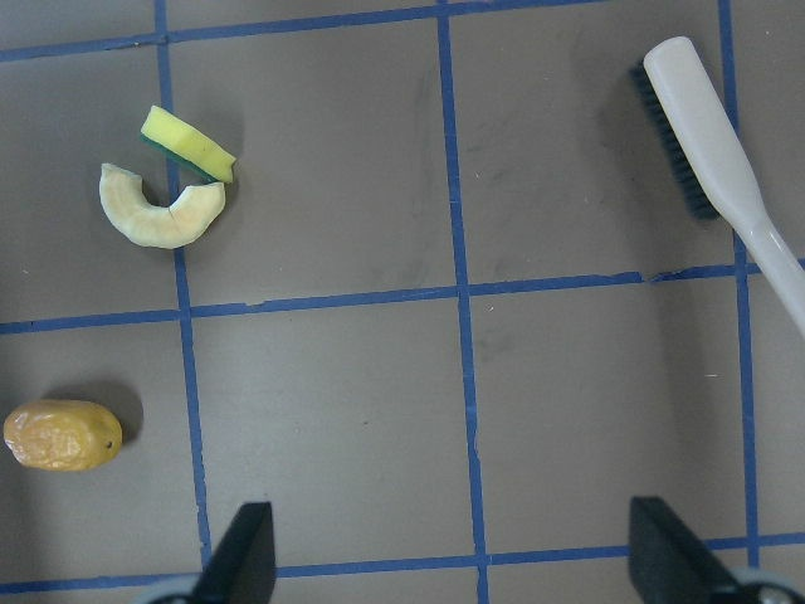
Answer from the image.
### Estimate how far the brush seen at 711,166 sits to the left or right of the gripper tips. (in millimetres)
right: 216

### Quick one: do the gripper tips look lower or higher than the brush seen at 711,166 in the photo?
lower

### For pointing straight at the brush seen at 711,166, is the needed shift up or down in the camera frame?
up

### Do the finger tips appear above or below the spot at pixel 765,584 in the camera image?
above

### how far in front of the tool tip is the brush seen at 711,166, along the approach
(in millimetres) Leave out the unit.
297

